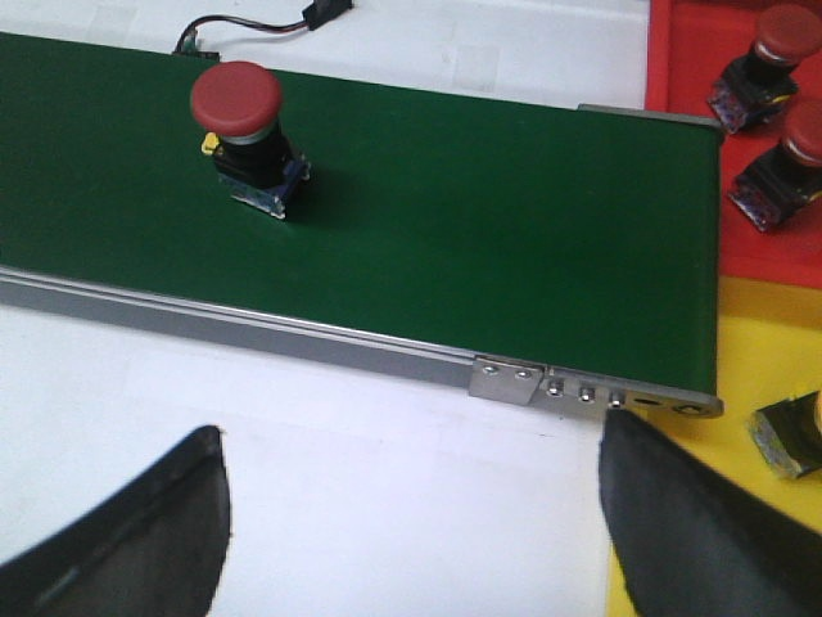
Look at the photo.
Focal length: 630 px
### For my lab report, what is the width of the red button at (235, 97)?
roughly 3.8 cm

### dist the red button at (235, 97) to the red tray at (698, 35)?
I get 35.2 cm.

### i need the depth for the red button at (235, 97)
The depth is 27.3 cm.

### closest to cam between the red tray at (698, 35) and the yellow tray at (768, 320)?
the yellow tray

